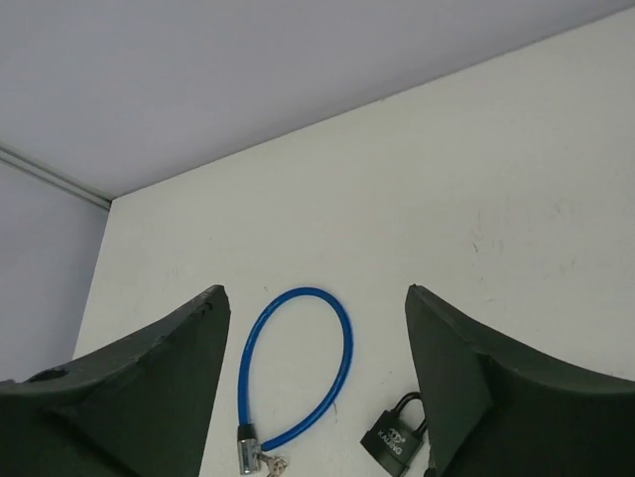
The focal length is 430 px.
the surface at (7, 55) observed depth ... 65.7 centimeters
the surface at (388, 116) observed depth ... 67.7 centimeters
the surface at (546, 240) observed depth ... 47.2 centimeters
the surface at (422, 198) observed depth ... 58.6 centimeters
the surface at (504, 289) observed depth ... 47.6 centimeters
